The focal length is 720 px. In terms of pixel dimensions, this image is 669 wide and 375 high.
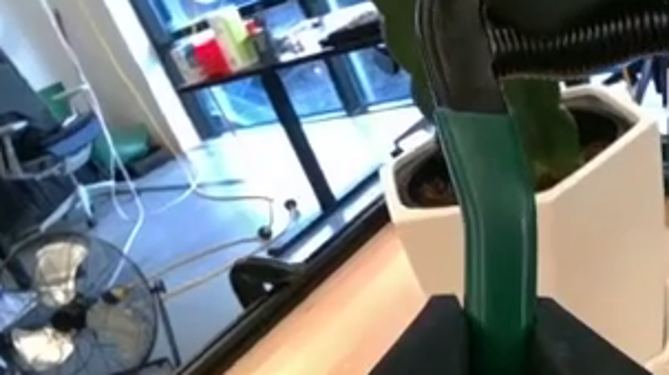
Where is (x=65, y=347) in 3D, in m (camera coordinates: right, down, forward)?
(-0.892, 0.538, 2.501)

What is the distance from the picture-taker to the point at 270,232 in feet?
10.957

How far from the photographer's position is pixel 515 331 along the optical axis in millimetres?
91

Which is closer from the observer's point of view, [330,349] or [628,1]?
[628,1]

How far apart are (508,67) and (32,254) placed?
269.6cm

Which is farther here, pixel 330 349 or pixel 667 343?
pixel 330 349

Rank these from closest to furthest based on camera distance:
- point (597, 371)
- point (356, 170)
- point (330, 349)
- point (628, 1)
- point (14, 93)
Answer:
point (597, 371), point (628, 1), point (330, 349), point (356, 170), point (14, 93)

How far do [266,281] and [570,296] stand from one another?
0.360 metres

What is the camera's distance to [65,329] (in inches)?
98.56

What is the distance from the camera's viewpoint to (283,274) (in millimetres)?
610

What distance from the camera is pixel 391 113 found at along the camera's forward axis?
161.68 inches

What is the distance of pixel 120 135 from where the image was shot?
4947 millimetres

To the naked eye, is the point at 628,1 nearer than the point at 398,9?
Yes

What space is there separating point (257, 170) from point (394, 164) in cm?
387.3

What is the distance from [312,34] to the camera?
101.24 inches

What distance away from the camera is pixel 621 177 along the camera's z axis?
0.978 ft

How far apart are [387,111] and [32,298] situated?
217.3cm

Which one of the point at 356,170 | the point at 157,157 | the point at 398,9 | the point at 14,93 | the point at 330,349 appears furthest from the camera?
the point at 157,157

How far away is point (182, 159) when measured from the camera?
202.50 inches

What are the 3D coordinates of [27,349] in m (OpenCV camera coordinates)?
(-1.049, 0.563, 2.593)

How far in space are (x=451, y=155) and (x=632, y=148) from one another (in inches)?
9.05

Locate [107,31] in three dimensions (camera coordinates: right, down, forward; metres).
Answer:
(-1.455, -1.009, 4.866)
